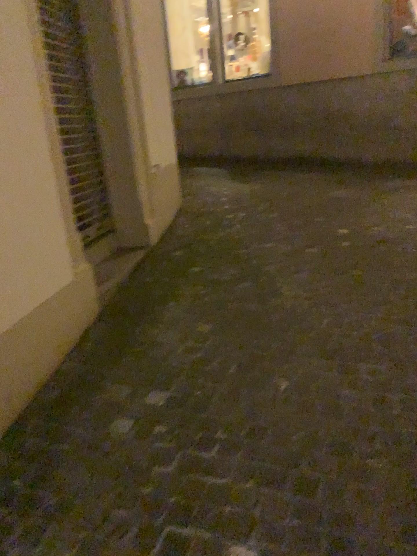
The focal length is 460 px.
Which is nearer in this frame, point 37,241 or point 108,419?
point 108,419

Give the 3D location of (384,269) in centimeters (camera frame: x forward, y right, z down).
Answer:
(319, 121, -2)

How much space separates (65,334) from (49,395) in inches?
17.1

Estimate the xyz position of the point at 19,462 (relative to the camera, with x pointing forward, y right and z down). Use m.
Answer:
(1.75, -0.71, 0.72)

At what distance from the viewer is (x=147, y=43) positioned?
4.07m

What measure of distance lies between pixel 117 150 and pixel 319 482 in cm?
299

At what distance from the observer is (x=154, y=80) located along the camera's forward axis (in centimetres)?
424

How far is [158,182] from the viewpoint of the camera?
440 cm

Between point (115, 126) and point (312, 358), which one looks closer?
point (312, 358)

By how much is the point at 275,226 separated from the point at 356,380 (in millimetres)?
2375

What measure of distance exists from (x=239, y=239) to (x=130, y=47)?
1.81 meters

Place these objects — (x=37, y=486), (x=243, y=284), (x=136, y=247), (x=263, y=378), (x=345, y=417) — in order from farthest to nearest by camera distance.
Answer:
(x=136, y=247), (x=243, y=284), (x=263, y=378), (x=345, y=417), (x=37, y=486)

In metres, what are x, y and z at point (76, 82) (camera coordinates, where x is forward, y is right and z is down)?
(3.53, -1.00, -1.44)

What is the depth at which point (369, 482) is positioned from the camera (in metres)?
1.56

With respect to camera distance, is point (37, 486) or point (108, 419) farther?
point (108, 419)

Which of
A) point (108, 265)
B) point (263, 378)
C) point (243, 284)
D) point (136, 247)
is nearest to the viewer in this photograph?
point (263, 378)

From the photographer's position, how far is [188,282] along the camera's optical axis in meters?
3.20

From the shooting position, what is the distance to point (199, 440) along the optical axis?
5.91 feet

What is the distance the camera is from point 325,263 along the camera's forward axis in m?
3.35

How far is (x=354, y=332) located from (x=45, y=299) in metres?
1.59

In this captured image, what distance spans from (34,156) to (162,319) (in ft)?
3.68

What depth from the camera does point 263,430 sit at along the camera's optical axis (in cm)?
183

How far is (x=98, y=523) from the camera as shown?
1481mm
